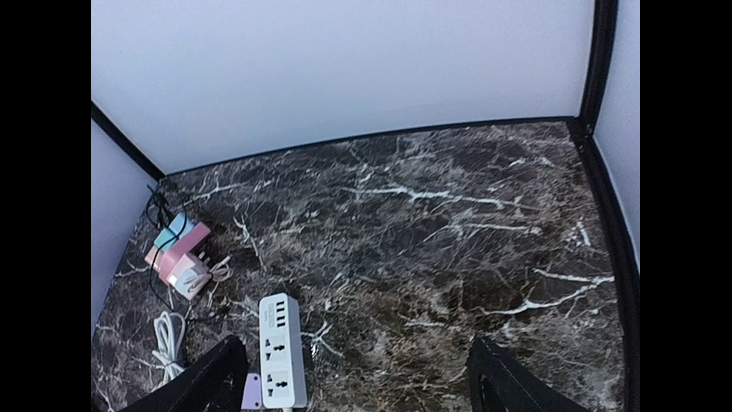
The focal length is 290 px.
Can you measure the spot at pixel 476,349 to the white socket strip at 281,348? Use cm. Around 31.9 centimetres
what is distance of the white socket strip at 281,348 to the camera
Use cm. Around 34.3 centimetres
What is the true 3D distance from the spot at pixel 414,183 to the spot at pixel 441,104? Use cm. Around 16.7 centimetres
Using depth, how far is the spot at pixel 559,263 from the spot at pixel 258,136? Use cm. Around 64.0 centimetres
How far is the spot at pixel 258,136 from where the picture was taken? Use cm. Around 64.9 centimetres
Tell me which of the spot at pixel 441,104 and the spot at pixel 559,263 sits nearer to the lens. The spot at pixel 559,263
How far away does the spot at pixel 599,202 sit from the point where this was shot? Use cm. Around 32.8 centimetres
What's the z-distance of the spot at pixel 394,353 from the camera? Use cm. Around 32.4 centimetres
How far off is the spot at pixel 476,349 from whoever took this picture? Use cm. Around 8.9 centimetres
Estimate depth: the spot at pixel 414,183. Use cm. Around 46.0 centimetres
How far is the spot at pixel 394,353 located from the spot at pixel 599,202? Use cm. Around 35.7 centimetres
